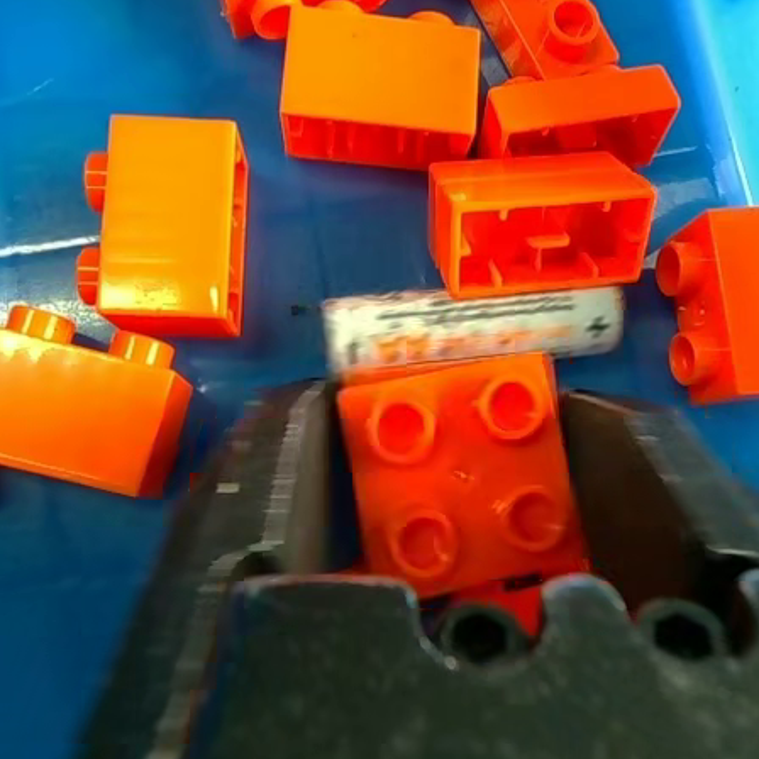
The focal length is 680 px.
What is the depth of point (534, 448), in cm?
9.8
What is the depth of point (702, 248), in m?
0.107
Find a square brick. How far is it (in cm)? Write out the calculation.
Position in the image: (458, 468)
Opposite edges: (443, 364), (480, 588)
Size in the image = √((480 - 443)² + (588 - 364)²) = 227 px
True size ≈ 3.3 cm
Depth = focal length × true size / size in the image = 680 × 3.3 / 227 = 9.9 cm
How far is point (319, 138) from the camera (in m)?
0.110
